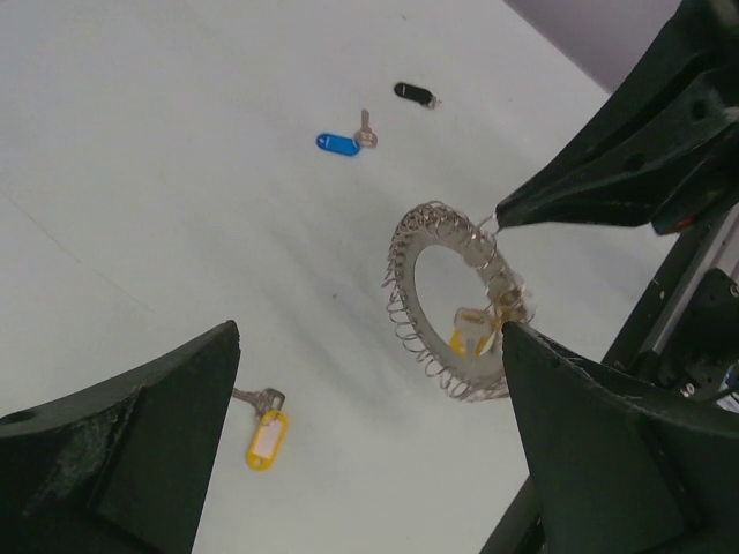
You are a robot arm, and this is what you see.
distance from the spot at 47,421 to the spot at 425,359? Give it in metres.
~0.371 m
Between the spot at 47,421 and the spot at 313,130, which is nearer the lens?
The spot at 47,421
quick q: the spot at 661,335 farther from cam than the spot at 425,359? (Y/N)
Y
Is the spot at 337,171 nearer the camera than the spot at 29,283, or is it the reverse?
The spot at 29,283
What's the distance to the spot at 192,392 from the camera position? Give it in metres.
~0.111 m
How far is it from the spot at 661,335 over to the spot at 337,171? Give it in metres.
~0.412 m
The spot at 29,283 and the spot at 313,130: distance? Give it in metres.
~0.302 m
